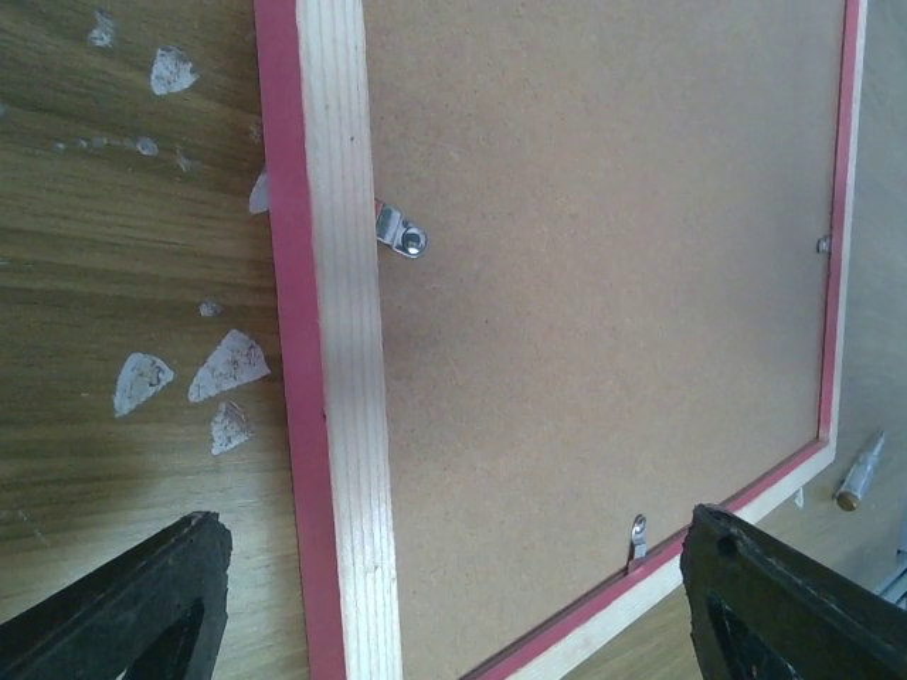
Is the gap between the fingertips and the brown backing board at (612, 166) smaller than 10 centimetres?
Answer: No
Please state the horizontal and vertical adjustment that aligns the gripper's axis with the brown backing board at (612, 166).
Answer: Right 5.3 centimetres / up 4.6 centimetres
